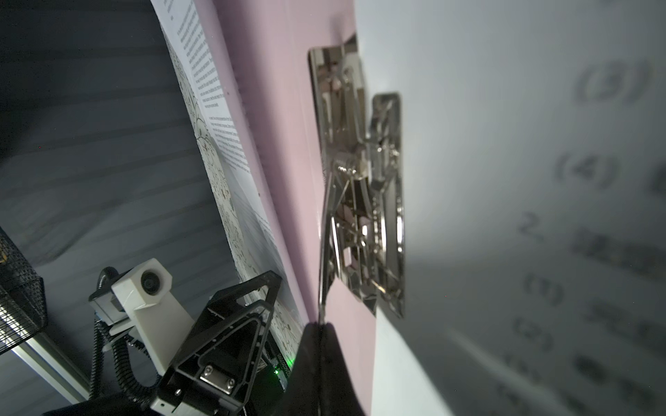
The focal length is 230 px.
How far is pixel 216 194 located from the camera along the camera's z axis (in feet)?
1.496

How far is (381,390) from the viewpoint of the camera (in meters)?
0.114

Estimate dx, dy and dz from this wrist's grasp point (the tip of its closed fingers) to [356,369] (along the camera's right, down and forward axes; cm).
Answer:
(2.2, 4.0, 4.1)

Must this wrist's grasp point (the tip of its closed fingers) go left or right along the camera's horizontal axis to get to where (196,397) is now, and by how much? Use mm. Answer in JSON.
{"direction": "left", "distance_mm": 98}

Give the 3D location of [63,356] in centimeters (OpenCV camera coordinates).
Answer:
(-52.1, 29.2, 47.2)

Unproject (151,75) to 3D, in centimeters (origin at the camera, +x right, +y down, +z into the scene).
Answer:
(-29.8, -21.0, 41.1)

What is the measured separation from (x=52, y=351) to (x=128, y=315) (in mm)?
472

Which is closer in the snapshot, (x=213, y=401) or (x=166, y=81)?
(x=213, y=401)

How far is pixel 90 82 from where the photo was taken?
14.63 inches

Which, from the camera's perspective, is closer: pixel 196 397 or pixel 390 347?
pixel 390 347

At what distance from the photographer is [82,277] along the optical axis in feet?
1.487

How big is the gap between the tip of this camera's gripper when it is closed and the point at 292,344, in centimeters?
22.7

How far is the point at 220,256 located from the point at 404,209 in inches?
24.66

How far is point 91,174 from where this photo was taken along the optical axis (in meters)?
0.409

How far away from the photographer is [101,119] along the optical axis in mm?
393

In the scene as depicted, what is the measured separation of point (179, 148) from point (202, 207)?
132 mm

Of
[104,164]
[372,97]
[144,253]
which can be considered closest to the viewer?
[372,97]

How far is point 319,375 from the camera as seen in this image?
67mm

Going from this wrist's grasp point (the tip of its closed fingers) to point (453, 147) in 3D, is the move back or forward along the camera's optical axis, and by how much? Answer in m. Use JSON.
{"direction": "back", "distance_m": 0.048}

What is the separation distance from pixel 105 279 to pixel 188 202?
0.346 meters

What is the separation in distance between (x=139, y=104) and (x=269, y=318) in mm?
437

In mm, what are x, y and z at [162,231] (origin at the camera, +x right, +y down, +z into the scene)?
(-344, 58, 507)

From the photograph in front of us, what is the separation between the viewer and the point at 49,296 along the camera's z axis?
0.434m

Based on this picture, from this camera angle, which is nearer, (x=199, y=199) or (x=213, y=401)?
(x=213, y=401)

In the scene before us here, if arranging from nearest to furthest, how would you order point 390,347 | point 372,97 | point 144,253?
1. point 372,97
2. point 390,347
3. point 144,253

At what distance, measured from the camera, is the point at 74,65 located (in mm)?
357

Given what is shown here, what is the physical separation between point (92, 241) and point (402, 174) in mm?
600
